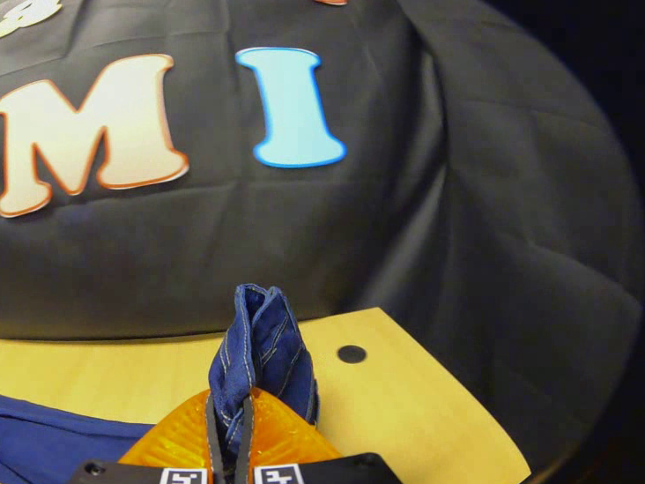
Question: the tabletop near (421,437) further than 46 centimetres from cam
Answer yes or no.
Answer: no

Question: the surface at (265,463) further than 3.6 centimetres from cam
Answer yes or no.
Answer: yes

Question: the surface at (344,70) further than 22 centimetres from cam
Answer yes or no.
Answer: yes

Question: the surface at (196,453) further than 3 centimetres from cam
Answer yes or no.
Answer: yes

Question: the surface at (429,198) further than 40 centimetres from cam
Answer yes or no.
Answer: yes

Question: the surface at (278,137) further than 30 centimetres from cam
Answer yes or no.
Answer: yes

